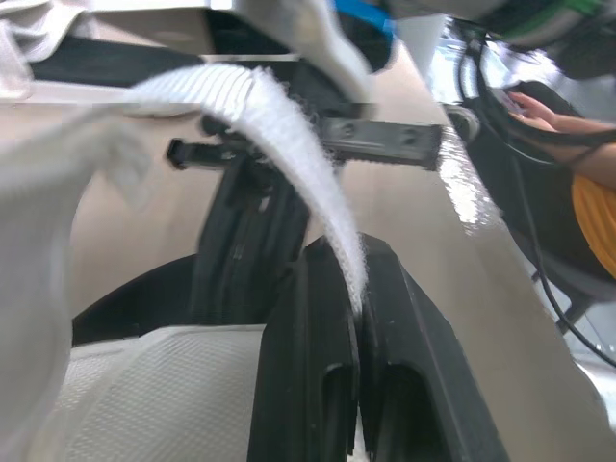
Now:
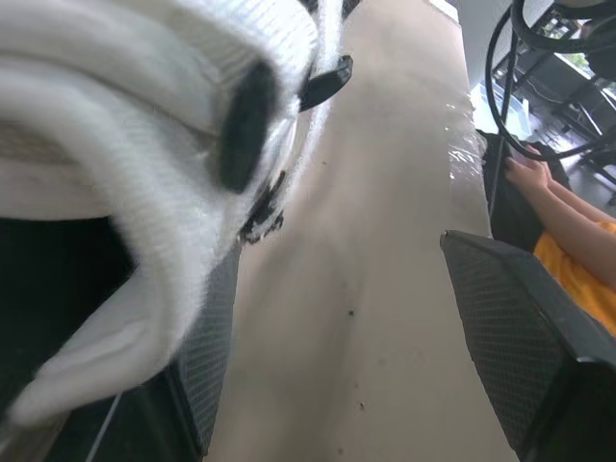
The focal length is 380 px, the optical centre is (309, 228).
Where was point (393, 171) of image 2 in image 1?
[419, 283]
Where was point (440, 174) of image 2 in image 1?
[460, 252]
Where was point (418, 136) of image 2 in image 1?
[421, 212]
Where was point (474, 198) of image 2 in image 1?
[502, 261]
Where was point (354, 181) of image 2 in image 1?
hidden
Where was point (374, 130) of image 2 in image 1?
[381, 236]
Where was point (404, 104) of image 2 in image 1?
[393, 175]
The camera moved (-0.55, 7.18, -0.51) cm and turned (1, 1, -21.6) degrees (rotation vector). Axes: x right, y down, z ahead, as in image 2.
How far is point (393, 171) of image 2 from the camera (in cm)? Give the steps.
In image 1: (419, 283)
Lens distortion: small
Corrected for the turn = (419, 283) rotated by (-1, -1, 21.6) degrees = (383, 325)
Parallax in y = 325 - 171 = 154 px
Pixels from centre = 325 - 228 = 97 px
Depth = (focal length * move down - pixels from centre * move ahead) / parallax = (380 * 7.18 - 97 * (-0.51)) / 154 = (2728.4 - (-49.47)) / 154 = 2777.87 / 154 = 18.0 cm
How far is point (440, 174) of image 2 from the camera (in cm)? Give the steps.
In image 1: (460, 252)
Lens distortion: small
Corrected for the turn = (460, 252) rotated by (-1, -1, 21.6) degrees = (432, 311)
Parallax in y = 311 - 174 = 137 px
Pixels from centre = 311 - 228 = 83 px
Depth = (focal length * move down - pixels from centre * move ahead) / parallax = (380 * 7.18 - 83 * (-0.51)) / 137 = (2728.4 - (-42.33)) / 137 = 2770.73 / 137 = 20.2 cm
